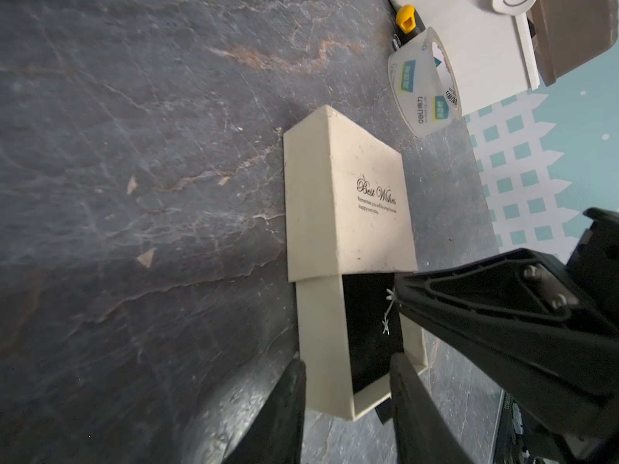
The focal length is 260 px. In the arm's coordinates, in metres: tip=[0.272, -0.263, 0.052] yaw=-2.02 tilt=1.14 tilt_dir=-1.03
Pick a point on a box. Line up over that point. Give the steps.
Box: pixel (349, 234)
Where the gripper would land: (279, 366)
Gap right in the picture ≈ 0.007 m
Gap up in the picture ≈ 0.053 m
Picture right, in the arm's axes = (cos(yaw), sin(yaw)) = (cos(-2.02), sin(-2.02)) = (-0.434, -0.901)
Picture up, in the arm's axes = (-sin(yaw), cos(yaw)) = (0.901, -0.434)
Move = gap right · picture right + gap up · picture up = 0.007 · (-0.434, -0.901) + 0.053 · (0.901, -0.434) = (0.045, -0.029) m
Target = tip + move = (0.272, -0.263) + (0.045, -0.029) = (0.317, -0.292) m
Distance to move = √(0.045² + (-0.029)²) = 0.054 m
Lined up to begin with (within 0.02 m)? 0.054 ≥ 0.02, so no
